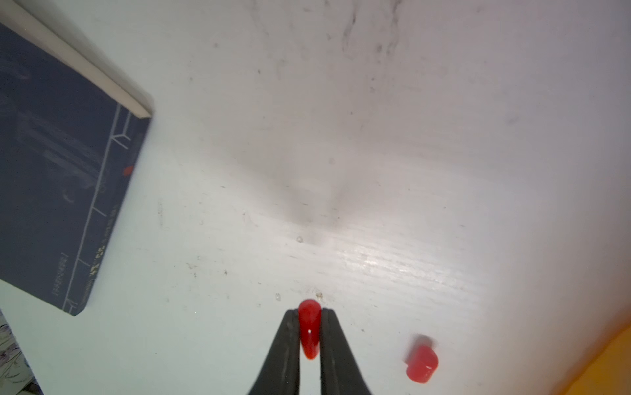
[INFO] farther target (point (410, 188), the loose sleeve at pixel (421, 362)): the loose sleeve at pixel (421, 362)
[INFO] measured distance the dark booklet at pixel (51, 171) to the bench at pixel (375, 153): 6.9 inches
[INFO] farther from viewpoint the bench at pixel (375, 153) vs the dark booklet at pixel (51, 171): the dark booklet
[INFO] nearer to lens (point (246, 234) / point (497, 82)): point (497, 82)
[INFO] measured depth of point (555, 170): 3.5 inches
